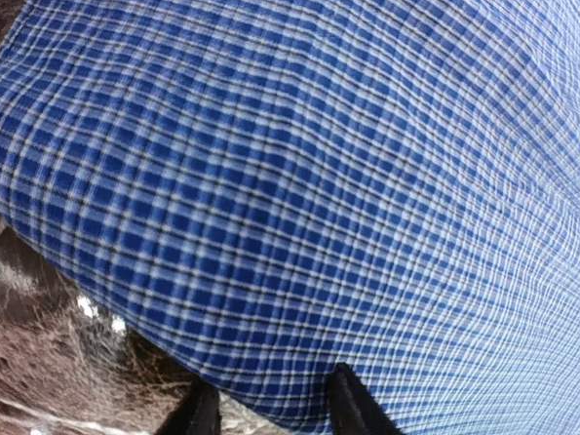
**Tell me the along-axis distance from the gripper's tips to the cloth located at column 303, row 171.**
23 mm

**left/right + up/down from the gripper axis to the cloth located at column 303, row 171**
7 mm right, then 58 mm up

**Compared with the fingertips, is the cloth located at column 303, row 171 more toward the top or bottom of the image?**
top

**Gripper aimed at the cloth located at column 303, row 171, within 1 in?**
no

